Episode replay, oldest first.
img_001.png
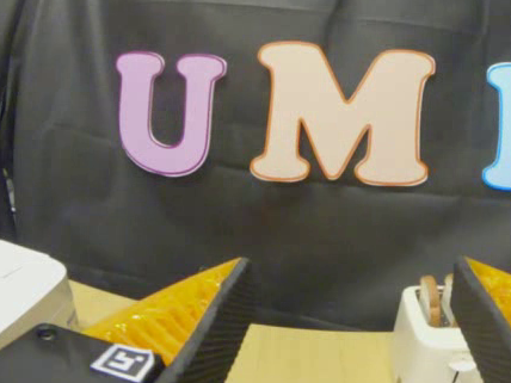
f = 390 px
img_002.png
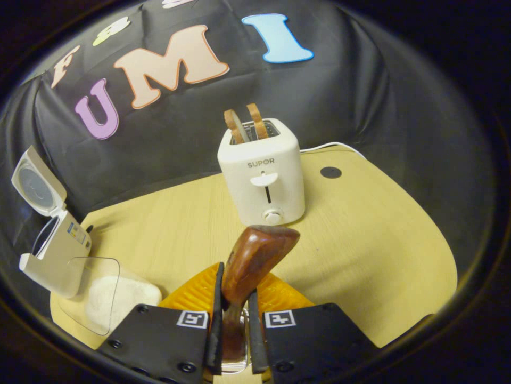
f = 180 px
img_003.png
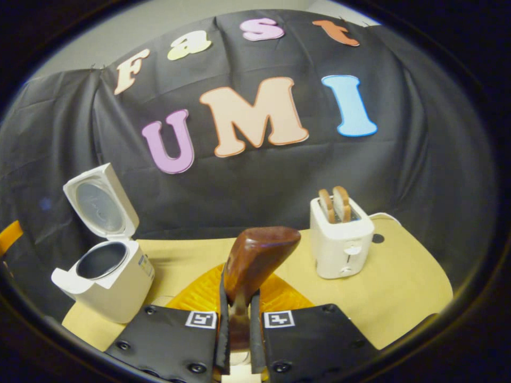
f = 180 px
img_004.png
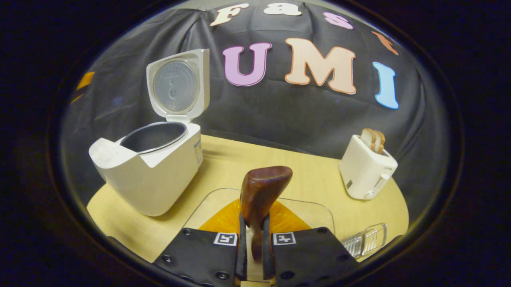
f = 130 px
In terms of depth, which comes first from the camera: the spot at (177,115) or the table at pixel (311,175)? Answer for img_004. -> spot at (177,115)
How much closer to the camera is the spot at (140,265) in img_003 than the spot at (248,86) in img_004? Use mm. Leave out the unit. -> 247
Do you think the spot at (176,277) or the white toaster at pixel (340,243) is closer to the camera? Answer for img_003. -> white toaster at pixel (340,243)
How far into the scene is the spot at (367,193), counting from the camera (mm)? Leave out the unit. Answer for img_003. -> 607
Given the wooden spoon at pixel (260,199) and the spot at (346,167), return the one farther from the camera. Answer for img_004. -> spot at (346,167)
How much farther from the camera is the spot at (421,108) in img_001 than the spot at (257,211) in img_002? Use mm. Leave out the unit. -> 426
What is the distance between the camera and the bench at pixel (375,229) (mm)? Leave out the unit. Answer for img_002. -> 246
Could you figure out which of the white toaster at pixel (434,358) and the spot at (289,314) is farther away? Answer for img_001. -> spot at (289,314)
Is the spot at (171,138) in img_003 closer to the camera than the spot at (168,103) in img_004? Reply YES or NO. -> NO
